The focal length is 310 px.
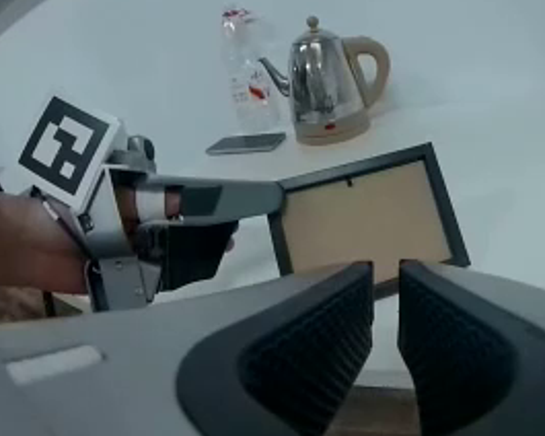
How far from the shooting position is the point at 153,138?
1013 mm

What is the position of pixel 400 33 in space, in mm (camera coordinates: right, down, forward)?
(245, -374, 523)

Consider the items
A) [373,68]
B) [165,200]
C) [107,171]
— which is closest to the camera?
[107,171]

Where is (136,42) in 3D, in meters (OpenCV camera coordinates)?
(-0.428, -0.467, 0.840)

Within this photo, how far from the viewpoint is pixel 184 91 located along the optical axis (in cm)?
85.4

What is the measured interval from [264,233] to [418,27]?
1.654ft

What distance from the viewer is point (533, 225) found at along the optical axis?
9.09 inches

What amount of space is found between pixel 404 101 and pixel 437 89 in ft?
0.27

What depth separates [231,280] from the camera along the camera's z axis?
1.116 feet

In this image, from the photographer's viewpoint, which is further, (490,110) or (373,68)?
(373,68)

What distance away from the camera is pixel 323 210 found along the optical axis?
23.4 centimetres

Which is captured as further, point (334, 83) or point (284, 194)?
point (334, 83)

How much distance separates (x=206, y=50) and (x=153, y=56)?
196 mm

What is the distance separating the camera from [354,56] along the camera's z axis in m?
0.51

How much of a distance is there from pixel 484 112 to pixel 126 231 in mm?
584

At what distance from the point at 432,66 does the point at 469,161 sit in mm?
307

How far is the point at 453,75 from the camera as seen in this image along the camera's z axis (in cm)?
52.3

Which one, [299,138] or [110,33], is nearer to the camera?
[299,138]

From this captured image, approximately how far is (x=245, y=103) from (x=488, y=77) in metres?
0.56

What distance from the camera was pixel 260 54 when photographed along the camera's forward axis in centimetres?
69.1

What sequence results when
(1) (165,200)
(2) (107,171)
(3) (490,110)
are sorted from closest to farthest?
(2) (107,171) → (1) (165,200) → (3) (490,110)

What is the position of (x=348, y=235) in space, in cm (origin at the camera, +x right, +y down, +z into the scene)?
(5.4, 1.4, 23.1)

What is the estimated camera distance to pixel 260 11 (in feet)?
2.07
